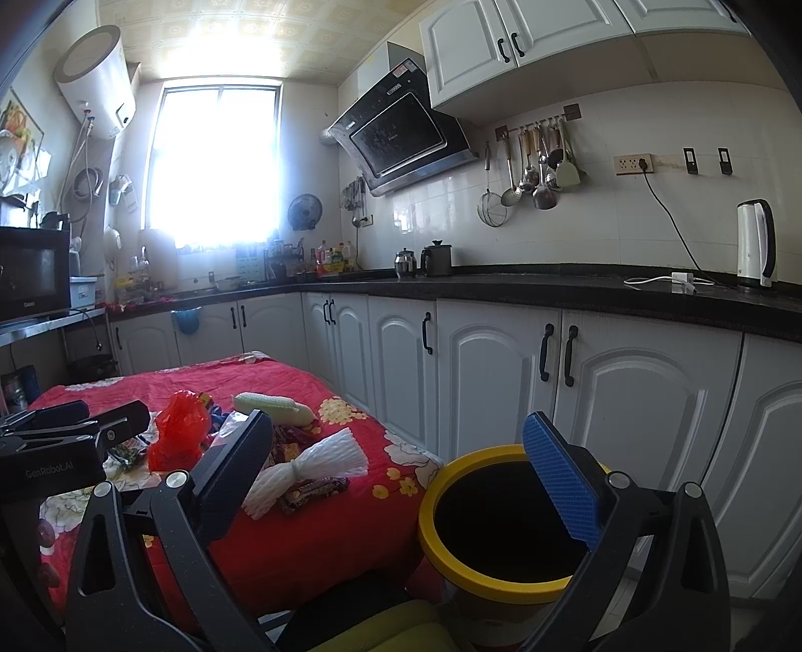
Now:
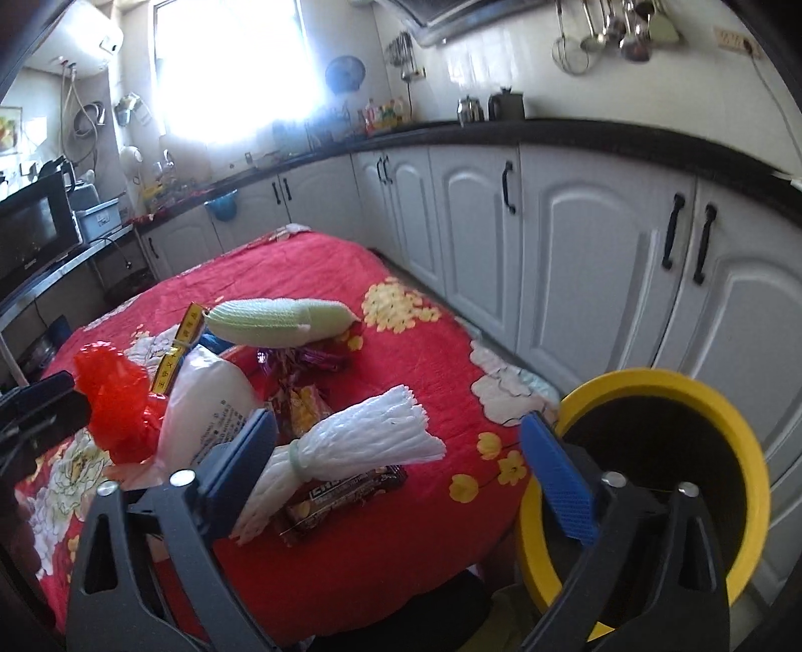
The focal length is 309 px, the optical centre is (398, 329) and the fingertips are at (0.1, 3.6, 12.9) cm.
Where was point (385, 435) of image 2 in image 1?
[342, 449]
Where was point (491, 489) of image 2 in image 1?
[396, 495]
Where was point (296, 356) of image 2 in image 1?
[284, 430]
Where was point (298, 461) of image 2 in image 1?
[296, 465]
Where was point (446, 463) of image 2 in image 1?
[370, 480]
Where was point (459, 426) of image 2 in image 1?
[377, 465]
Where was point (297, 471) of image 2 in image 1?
[295, 471]
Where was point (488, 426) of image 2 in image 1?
[393, 465]
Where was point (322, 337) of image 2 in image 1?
[297, 424]
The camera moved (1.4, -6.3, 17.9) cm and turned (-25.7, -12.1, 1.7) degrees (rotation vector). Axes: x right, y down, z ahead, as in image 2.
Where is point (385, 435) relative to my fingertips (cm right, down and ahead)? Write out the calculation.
Same point in image 1: (342, 449)
Lens distortion: too large to triangulate
Depth by eye: about 12.3 cm
Right of the camera: about -0.6 cm
Down from the camera: about 4.4 cm
From the fingertips = (right, down, depth) - fingertips = (-0.6, 4.4, 12.3) - (0.1, 3.6, 12.9) = (-0.7, 0.8, -0.6) cm
Between the fingers? yes
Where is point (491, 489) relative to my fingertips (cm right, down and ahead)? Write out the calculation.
Same point in image 1: (396, 495)
Lens distortion: large, but it has little effect on this depth
Corrected for the turn = (396, 495) rotated by (25.7, 12.1, -1.7) degrees = (462, 343)
Disparity in y = 343 - 489 = -146 px
Pixels from centre = 343 - 329 = 14 px
Depth = (focal length * move down - pixels from centre * move ahead) / disparity = (309 * (-6.3) - 14 * 17.9) / (-146) = (-1946.7 - 250.6) / (-146) = -2197.3 / (-146) = 15.1 cm
Right of the camera: about 5.2 cm
Down from the camera: about 9.0 cm
From the fingertips = (right, down, depth) - fingertips = (5.2, 9.0, 15.1) - (0.1, 3.6, 12.9) = (5.1, 5.4, 2.2) cm
Between the fingers? no
